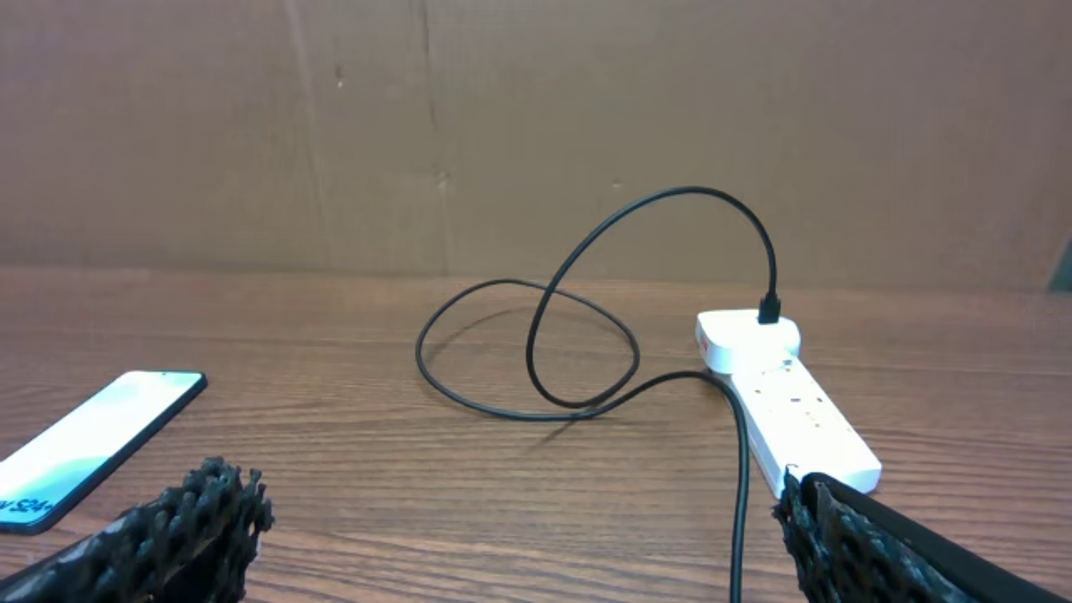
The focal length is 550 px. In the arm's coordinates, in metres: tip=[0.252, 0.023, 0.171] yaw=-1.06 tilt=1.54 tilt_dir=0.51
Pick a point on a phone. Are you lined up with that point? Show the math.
Phone: pixel (57, 468)
Where the gripper would land if lowered straight down: below the image
Offset right in the image: about -0.314 m
Offset up in the image: about 0.196 m
Image right, in the arm's axes = (cos(yaw), sin(yaw)) = (cos(-1.06), sin(-1.06)) = (0.489, -0.872)
Image up, in the arm's axes = (-sin(yaw), cos(yaw)) = (0.872, 0.489)
Move = offset right * image right + offset up * image up = -0.314 * (0.489, -0.872) + 0.196 * (0.872, 0.489) = (0.017, 0.370) m
New position = tip + move = (0.252, 0.023) + (0.017, 0.370) = (0.269, 0.393) m
Distance to move = sqrt(0.017^2 + 0.370^2) = 0.370 m
Lined up (within 0.02 m)? 0.370 >= 0.02, so no
